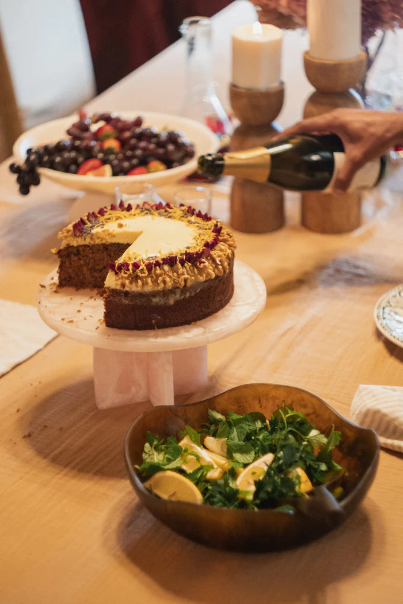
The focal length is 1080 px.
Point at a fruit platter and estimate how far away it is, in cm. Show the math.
Pixel: (109, 150)
Edge pixels: (13, 157), (218, 141)
Span in pixels = sqrt((218 - 13)^2 + (157 - 141)^2) = 206 px
Physical span: about 34.2 cm
Depth = focal length * physical span / span in pixels = 1080 * 34.2 / 206 = 179.3 cm
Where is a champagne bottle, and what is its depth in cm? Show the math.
Pixel: (292, 165)
Edge pixels: (199, 161), (384, 167)
Span in pixels = sqrt((384 - 199)^2 + (167 - 161)^2) = 185 px
Physical span: about 28.7 cm
Depth = focal length * physical span / span in pixels = 1080 * 28.7 / 185 = 167.5 cm
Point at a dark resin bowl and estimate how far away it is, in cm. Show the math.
Pixel: (258, 521)
Edge pixels: (128, 470), (373, 476)
Span in pixels = sqrt((373 - 128)^2 + (476 - 470)^2) = 245 px
Physical span: about 26.2 cm
Depth = focal length * physical span / span in pixels = 1080 * 26.2 / 245 = 115.5 cm
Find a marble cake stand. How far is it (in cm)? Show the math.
Pixel: (148, 349)
Edge pixels: (46, 324), (255, 318)
Span in pixels = sqrt((255 - 46)^2 + (324 - 318)^2) = 209 px
Physical span: about 26.8 cm
Depth = focal length * physical span / span in pixels = 1080 * 26.8 / 209 = 138.5 cm
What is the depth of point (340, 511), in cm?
112.2
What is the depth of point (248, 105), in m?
1.80
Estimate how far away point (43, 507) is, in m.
1.27
